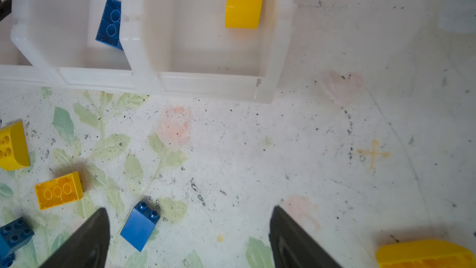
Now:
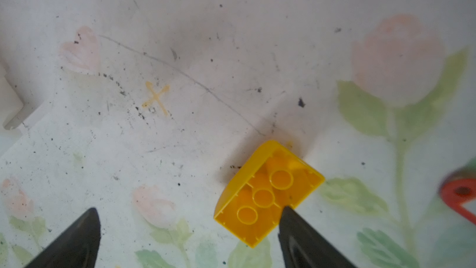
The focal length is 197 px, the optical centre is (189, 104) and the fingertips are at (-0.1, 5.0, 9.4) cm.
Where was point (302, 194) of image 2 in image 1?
out of view
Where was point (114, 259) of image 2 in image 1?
[222, 229]
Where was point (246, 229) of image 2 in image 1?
out of view
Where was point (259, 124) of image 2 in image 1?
[436, 225]
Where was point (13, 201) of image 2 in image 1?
[170, 125]
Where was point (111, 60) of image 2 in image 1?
[359, 107]
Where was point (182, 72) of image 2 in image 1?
[407, 154]
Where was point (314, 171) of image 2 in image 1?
out of view
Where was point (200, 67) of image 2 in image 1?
[423, 161]
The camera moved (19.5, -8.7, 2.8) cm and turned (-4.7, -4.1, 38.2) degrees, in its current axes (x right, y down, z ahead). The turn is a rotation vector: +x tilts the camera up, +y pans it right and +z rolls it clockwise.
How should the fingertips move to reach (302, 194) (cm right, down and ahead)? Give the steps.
Same point in image 1: out of view, so can't triangulate
Estimated depth ≈ 11.3 cm
Right of the camera ≈ 6.5 cm
Down from the camera ≈ 4.8 cm
Offset = (right, down, depth) − fingertips = (6.5, 4.8, 11.3) − (-0.1, 5.0, 9.4) = (6.6, -0.2, 1.9) cm
If I closed now, would that point be between the fingertips? no
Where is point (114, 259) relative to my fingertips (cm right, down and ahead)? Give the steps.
Same point in image 1: (222, 229)
Lens distortion: small
Corrected for the turn = (222, 229) rotated by (4.7, 4.1, -38.2) degrees = (299, 161)
Shift in x = 299 − 114 = 185 px
Pixels from centre = 299 − 189 = 110 px
Depth = (focal length × move right − pixels from centre × move ahead) ÷ shift = (197 × 19.5 − 110 × 2.8) ÷ 185 = (3841.5 − 308) ÷ 185 = 3533.5 ÷ 185 = 19.1 cm
Right of the camera ≈ -7.3 cm
Down from the camera ≈ 14.0 cm
Offset = (right, down, depth) − fingertips = (-7.3, 14.0, 19.1) − (-0.1, 5.0, 9.4) = (-7.2, 9.0, 9.7) cm
If I closed now, would that point be between the fingertips? no
